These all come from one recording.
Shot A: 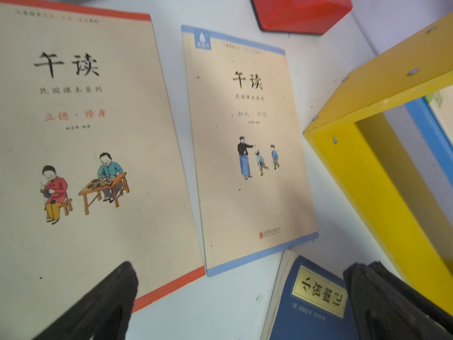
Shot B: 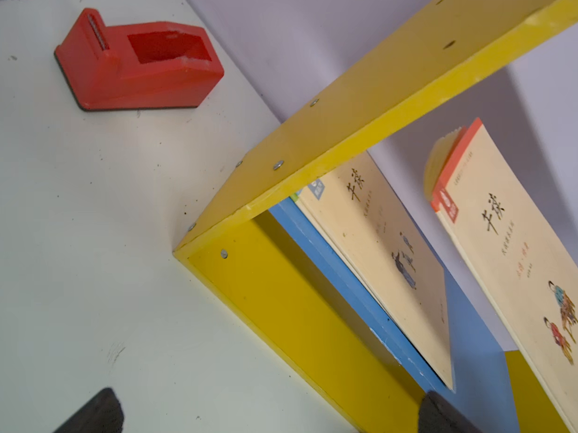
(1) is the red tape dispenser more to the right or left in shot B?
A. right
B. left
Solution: B.
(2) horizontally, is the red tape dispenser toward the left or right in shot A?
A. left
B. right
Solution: B.
